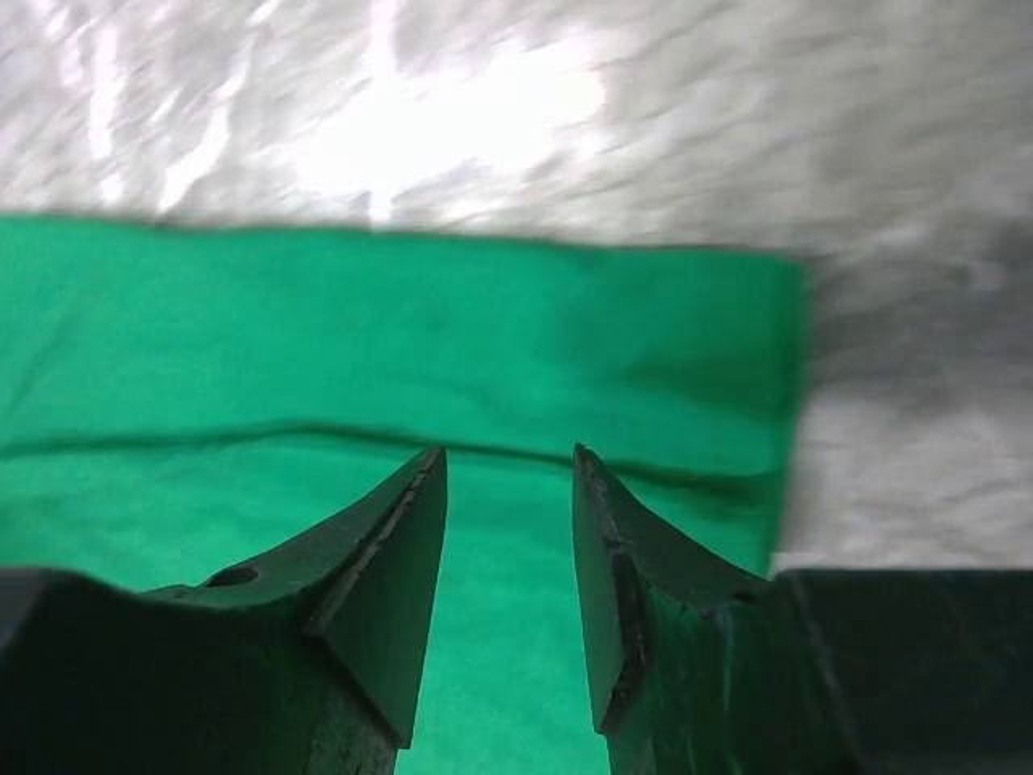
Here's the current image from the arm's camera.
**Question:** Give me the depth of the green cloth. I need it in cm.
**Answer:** It's 23.8 cm away.

